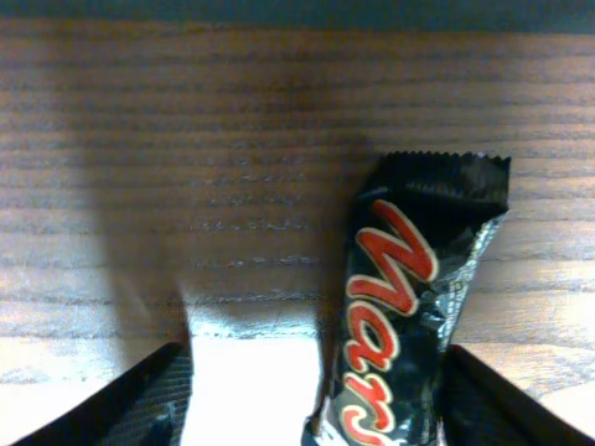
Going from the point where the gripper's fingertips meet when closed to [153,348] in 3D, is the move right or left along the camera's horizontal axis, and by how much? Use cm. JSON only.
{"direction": "left", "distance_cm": 3.6}

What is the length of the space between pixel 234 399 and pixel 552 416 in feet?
0.23

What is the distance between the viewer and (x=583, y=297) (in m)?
0.10

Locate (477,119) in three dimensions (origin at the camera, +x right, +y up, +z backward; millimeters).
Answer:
(40, 23, -87)

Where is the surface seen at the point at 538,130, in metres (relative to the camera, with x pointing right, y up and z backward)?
(0.054, 0.021, -0.088)

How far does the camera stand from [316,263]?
93mm

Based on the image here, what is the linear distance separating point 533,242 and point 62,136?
0.354 feet

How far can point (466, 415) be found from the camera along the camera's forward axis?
75mm

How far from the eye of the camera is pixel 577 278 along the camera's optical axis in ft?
0.32

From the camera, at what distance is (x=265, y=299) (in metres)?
0.10

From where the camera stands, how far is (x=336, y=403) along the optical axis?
0.271 ft

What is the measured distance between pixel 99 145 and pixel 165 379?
5.1 cm

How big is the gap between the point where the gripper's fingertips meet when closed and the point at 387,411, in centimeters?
2.4

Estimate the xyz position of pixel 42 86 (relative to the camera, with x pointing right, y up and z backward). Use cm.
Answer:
(-5.0, 2.7, -8.0)

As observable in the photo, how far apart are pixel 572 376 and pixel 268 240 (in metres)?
0.09

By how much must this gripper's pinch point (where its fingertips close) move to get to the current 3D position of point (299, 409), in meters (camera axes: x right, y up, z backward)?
(-0.002, -0.014, -0.009)

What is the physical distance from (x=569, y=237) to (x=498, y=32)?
5.1cm

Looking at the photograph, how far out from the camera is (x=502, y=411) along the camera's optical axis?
0.06m

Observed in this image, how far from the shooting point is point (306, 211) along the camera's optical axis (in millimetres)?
90

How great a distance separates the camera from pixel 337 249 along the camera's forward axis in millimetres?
93

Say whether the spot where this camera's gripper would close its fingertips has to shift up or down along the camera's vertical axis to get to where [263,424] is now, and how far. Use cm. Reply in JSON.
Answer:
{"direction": "down", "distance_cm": 1.8}

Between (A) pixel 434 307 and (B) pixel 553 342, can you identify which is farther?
(B) pixel 553 342

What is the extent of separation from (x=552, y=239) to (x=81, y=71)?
0.11 m

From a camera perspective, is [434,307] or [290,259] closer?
[434,307]
